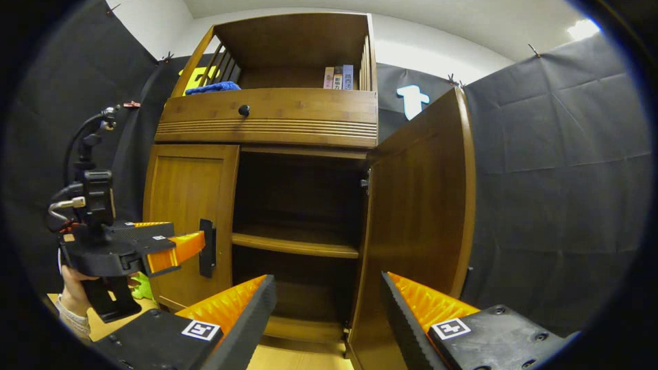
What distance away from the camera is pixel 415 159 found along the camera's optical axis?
0.228 m

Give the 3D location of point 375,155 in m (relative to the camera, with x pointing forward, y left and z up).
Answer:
(0.372, -0.082, 0.057)

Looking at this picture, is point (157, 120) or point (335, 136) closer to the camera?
point (335, 136)

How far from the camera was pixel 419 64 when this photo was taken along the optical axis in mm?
1277

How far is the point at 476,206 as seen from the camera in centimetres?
88.6

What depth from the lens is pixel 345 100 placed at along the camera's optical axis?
1.452ft

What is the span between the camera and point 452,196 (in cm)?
15.5

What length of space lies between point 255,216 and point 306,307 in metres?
0.429

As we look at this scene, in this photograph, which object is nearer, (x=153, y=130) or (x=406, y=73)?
(x=153, y=130)

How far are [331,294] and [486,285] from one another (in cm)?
70.2

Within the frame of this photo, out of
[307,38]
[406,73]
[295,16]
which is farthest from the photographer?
[406,73]

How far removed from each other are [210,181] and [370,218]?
1.125ft

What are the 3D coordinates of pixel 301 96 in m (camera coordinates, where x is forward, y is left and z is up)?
(0.448, 0.060, 0.223)

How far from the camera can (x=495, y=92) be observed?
2.579 feet

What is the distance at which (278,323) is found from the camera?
19.14 inches

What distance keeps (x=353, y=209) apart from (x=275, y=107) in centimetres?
52.6

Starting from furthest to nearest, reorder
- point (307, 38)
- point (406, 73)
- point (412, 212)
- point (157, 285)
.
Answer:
1. point (406, 73)
2. point (307, 38)
3. point (157, 285)
4. point (412, 212)

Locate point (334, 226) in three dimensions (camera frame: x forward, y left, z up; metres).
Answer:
(0.807, -0.019, -0.176)

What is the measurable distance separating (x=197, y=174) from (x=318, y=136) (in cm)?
28.8

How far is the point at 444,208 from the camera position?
0.541 feet

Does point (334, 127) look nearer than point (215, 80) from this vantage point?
Yes

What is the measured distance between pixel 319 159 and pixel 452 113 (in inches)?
13.73

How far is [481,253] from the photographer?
0.793 m
